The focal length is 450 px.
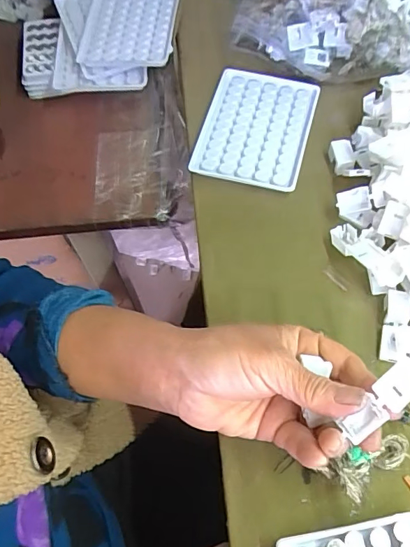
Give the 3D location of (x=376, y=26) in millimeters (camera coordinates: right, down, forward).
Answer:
(152, -210, 421)

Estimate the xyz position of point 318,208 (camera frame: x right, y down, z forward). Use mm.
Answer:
(98, -53, 390)

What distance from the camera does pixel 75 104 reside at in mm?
537

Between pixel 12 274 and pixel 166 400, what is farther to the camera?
pixel 12 274

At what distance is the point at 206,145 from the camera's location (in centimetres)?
42.7

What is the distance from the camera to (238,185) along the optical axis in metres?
0.41

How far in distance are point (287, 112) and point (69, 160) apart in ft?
0.74

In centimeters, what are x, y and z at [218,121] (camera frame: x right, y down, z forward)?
(1.5, -13.4, 43.9)

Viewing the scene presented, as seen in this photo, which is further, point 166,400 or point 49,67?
point 49,67

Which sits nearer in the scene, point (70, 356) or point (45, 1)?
point (70, 356)

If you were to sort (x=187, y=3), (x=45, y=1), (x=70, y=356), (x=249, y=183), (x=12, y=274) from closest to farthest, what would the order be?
(x=70, y=356) → (x=12, y=274) → (x=249, y=183) → (x=187, y=3) → (x=45, y=1)

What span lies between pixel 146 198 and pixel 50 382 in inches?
8.53

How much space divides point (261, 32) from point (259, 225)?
0.625 ft

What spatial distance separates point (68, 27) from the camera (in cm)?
55.2

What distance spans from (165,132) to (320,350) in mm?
313

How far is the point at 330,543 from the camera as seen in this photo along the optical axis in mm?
245

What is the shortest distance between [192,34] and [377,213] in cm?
27.6

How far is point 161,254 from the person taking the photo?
1.20 meters

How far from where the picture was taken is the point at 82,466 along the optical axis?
0.40m

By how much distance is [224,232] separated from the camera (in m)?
0.38

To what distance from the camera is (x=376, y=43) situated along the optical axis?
432 millimetres

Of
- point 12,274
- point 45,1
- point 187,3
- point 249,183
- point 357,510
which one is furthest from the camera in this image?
point 45,1

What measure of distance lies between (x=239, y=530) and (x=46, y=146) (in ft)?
1.40
